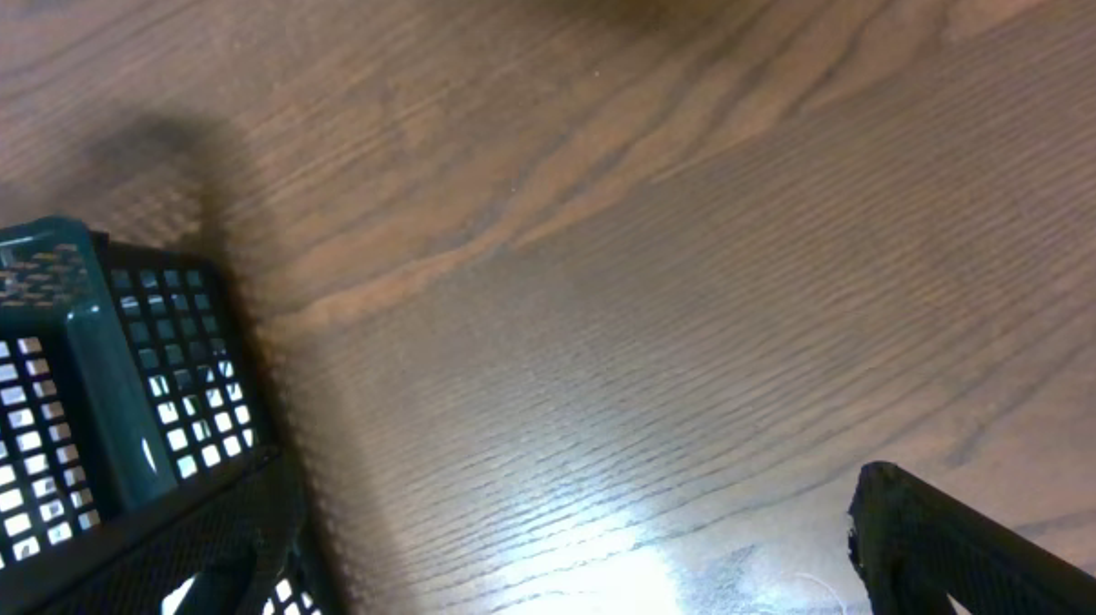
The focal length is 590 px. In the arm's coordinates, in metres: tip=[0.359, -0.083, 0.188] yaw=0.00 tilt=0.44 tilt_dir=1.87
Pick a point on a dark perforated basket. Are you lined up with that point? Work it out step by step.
Dark perforated basket: pixel (130, 299)
Where the gripper would land: (627, 351)
Gap right in the picture ≈ -0.212 m
Gap up in the picture ≈ 0.025 m
Picture right, in the arm's axes = (cos(yaw), sin(yaw)) = (cos(0.00), sin(0.00)) = (1.000, 0.000)
Picture up, in the arm's axes = (-sin(yaw), cos(yaw)) = (0.000, 1.000)
Move = gap right · picture right + gap up · picture up = -0.212 · (1.000, 0.000) + 0.025 · (0.000, 1.000) = (-0.212, 0.025) m
Target = tip + move = (0.359, -0.083) + (-0.212, 0.025) = (0.147, -0.058) m
Length of the move = √((-0.212)² + 0.025²) = 0.213 m
Lined up (within 0.02 m)? 0.213 ≥ 0.02, so no
